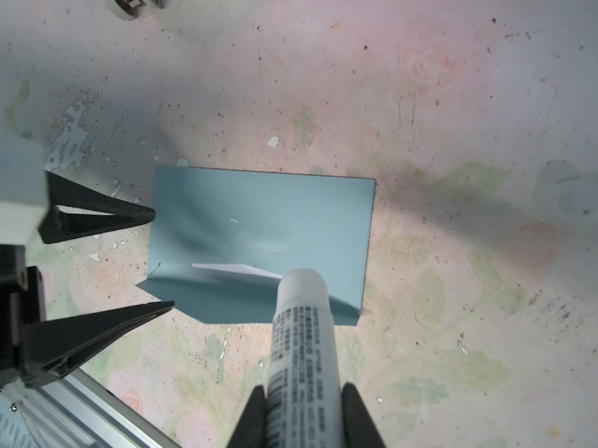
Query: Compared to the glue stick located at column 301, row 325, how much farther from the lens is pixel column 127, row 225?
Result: 0.118 m
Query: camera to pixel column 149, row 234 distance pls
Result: 0.288 m
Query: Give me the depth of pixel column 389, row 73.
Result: 0.235 m
